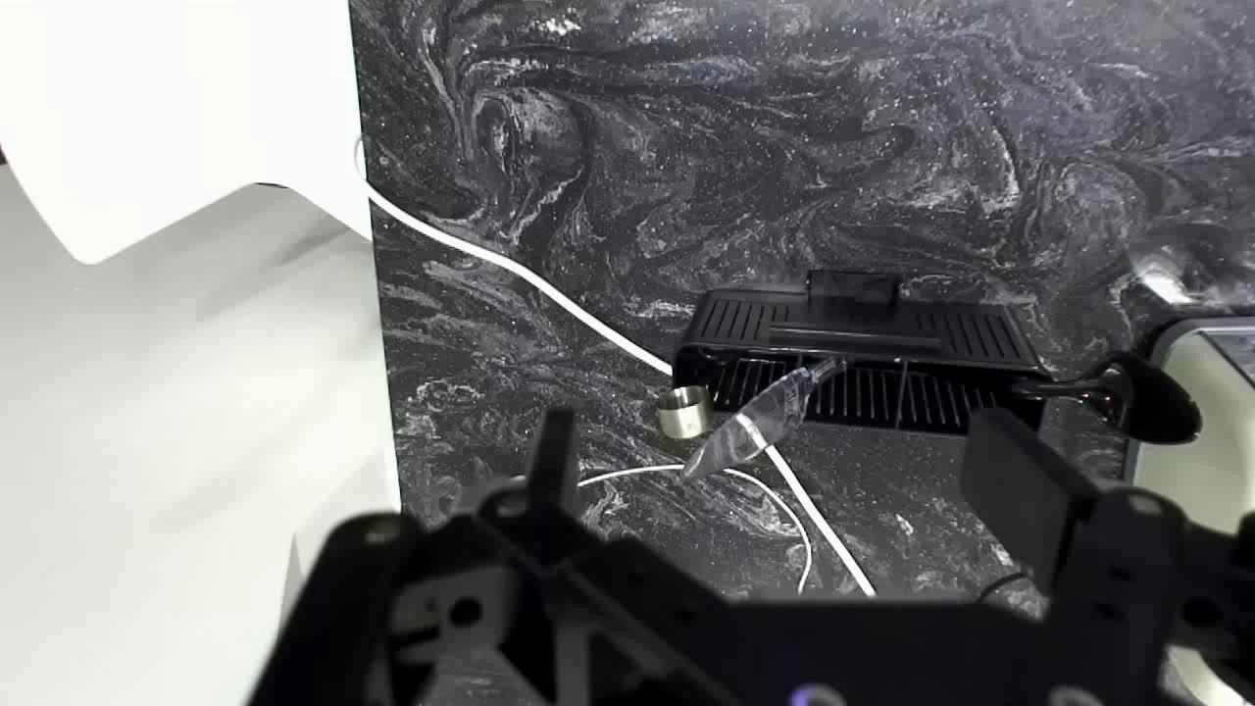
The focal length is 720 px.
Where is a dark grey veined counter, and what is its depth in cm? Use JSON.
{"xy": [686, 147], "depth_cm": 58.4}
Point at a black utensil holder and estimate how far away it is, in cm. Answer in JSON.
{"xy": [862, 325], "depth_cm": 54.1}
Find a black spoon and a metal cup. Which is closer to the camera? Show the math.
Black spoon: pixel (1157, 400), depth ≈ 43.1 cm
Metal cup: pixel (684, 412), depth ≈ 49.6 cm
Comparison: 43.1 < 49.6
Closer: black spoon
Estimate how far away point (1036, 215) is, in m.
0.547
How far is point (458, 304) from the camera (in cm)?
69.3
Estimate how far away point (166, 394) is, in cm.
78.7
